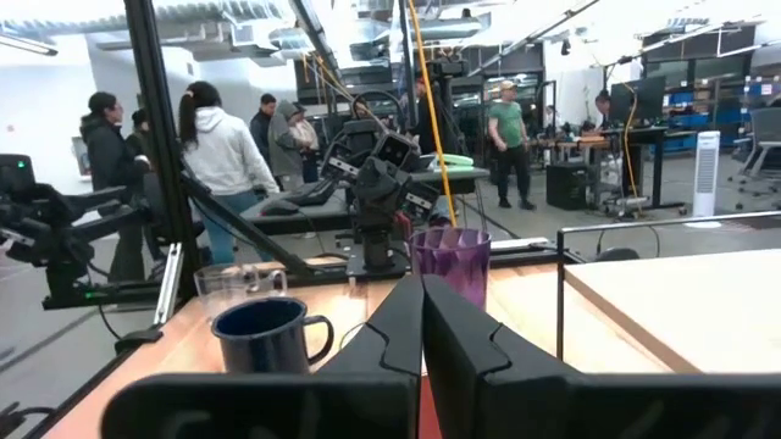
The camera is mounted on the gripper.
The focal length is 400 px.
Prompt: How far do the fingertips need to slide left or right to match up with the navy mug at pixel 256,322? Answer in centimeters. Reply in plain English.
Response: To be in line with the navy mug at pixel 256,322, the fingertips should slide 17.1 cm left.

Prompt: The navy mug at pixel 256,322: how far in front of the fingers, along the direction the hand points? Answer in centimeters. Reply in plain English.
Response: The navy mug at pixel 256,322 lies ahead of the gripper tips, along the gripper axis, by 30.8 cm.

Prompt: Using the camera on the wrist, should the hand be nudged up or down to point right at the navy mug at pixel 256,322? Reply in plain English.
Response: The gripper, to aim squarely at the navy mug at pixel 256,322, must move in the image down.

